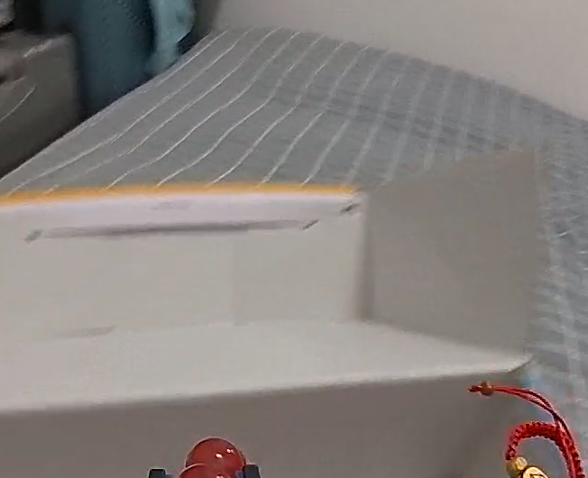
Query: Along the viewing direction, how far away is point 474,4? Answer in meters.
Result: Approx. 1.108 m
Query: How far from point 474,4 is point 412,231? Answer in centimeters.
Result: Approx. 92.2 cm
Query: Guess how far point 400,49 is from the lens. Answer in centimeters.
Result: Approx. 120.7 cm
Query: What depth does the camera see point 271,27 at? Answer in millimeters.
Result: Approx. 1257 mm
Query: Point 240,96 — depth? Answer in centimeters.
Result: Approx. 98.0 cm
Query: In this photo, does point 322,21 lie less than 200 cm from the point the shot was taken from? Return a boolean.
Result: True
